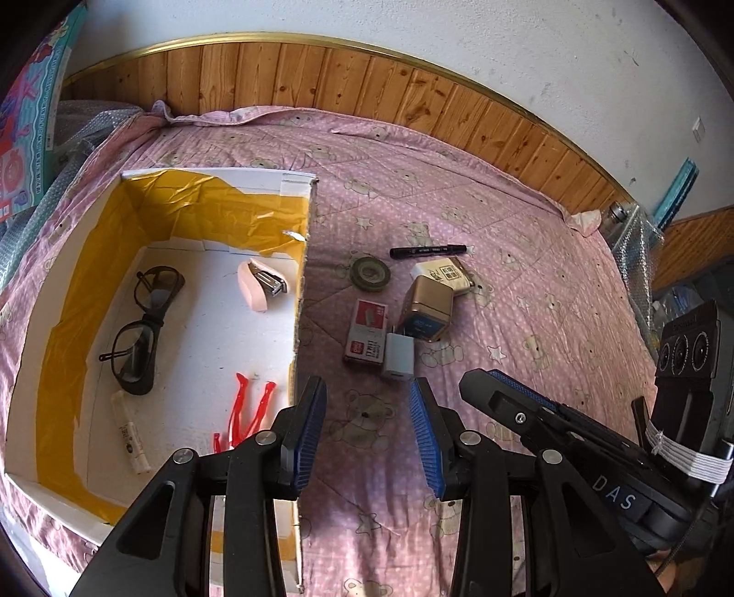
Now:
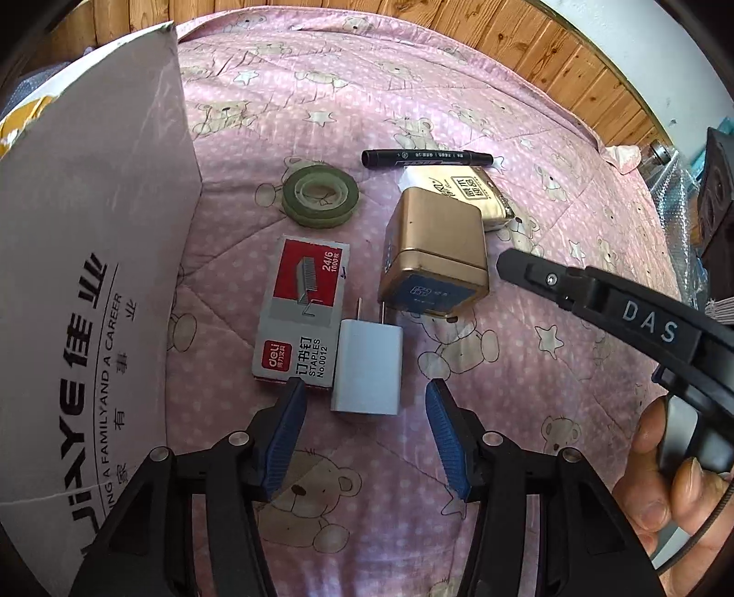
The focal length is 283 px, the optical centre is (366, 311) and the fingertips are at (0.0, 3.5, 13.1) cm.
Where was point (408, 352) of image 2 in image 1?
[416, 351]
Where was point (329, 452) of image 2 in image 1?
[380, 396]
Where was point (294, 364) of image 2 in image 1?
[365, 351]
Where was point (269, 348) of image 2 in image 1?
[353, 344]
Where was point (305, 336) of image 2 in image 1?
[370, 340]
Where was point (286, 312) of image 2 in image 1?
[361, 330]
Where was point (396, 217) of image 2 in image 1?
[410, 292]
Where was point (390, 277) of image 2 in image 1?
[406, 315]
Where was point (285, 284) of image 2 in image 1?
[360, 319]
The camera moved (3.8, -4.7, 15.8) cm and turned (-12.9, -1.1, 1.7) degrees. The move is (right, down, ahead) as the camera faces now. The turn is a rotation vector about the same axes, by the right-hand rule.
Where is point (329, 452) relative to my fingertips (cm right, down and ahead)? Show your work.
In image 1: (380, 396)
Lens distortion: small
Without the rotation = (380, 396) rotated by (12.9, 1.1, -1.7) degrees = (386, 329)
Parallax in y = 329 − 452 = -123 px
Pixels from centre = 329 − 311 = 18 px
Depth = (focal length × move down − pixels from centre × move ahead) ÷ parallax = (283 × (-4.7) − 18 × 15.8) ÷ (-123) = (-1330.1 − 284.4) ÷ (-123) = -1614.5 ÷ (-123) = 13.1 cm
Right of the camera ≈ -1.9 cm
Down from the camera ≈ 7.2 cm
Offset = (right, down, depth) − fingertips = (-1.9, 7.2, 13.1) − (0.0, 3.5, 13.1) = (-1.9, 3.7, 0.0) cm
Would closing now pinch that exact spot? no
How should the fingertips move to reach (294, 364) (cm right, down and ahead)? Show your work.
In image 1: (365, 351)
Lens distortion: small
Without the rotation = (365, 351) rotated by (12.9, 1.1, -1.7) degrees = (371, 287)
Parallax in x = 371 − 294 = 77 px
Pixels from centre = 371 − 366 = 5 px
Depth = (focal length × move right − pixels from centre × move ahead) ÷ parallax = (283 × 3.8 − 5 × 15.8) ÷ 77 = (1075.4 − 79) ÷ 77 = 996.4 ÷ 77 = 12.9 cm
Right of the camera ≈ -3.5 cm
Down from the camera ≈ 2.5 cm
Offset = (right, down, depth) − fingertips = (-3.5, 2.5, 12.9) − (0.0, 3.5, 13.1) = (-3.5, -1.0, -0.2) cm
Would closing now pinch that exact spot? maybe
